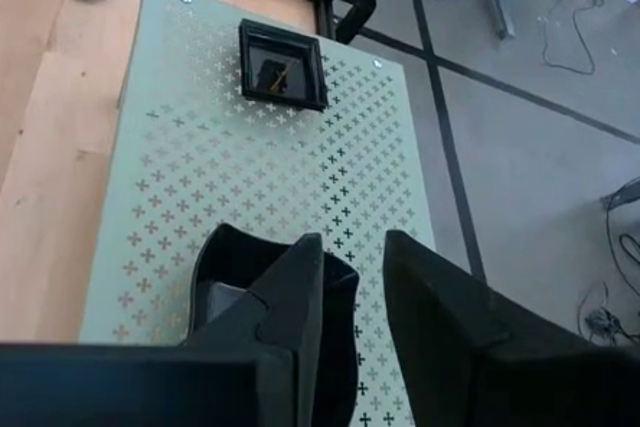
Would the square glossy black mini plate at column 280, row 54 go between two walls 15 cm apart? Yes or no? yes
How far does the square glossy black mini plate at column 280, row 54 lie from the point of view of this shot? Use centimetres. 34.5
